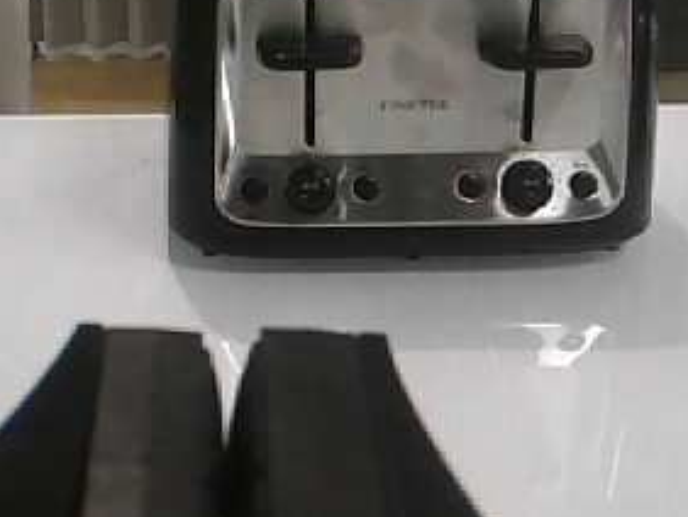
1. please estimate depth for point [479, 32]
61.9cm
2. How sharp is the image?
Rather soft and low-resolution.
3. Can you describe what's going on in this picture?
A silver and black toaster with two levers and a row of dark knobs and buttons stands on a glossy white surface. Two dark gripper fingers reach in from the bottom of the view, pointing towards it. Something pale with folds and a strip of brown show in the background at the upper left.
4. Now determine: point [135, 340] or the toaster @ [413, 76], which is farther from the camera?
The toaster @ [413, 76]
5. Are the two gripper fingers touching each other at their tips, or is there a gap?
There is a gap between the tips of the fingers.
6. Less than 30cm between the lens and point [330, 13]? Yes or no?
No
